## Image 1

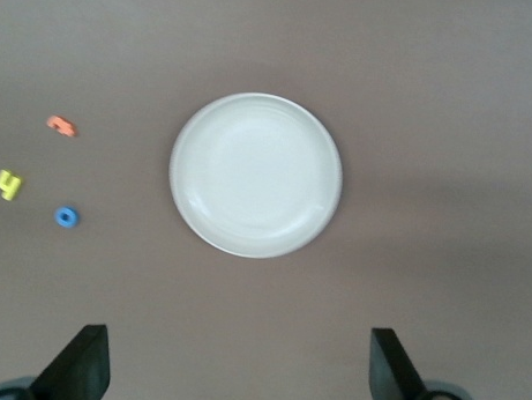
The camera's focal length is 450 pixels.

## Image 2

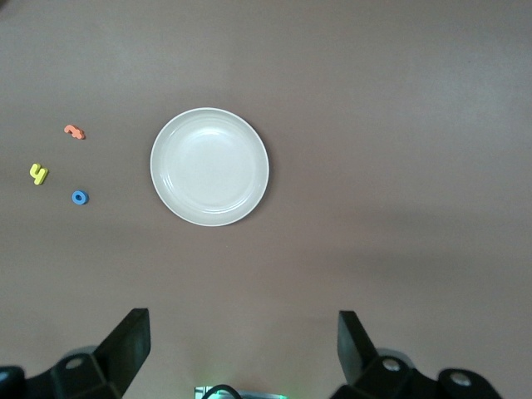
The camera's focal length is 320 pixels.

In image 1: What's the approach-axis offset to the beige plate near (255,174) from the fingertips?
386 millimetres
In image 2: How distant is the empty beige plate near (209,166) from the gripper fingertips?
416 millimetres
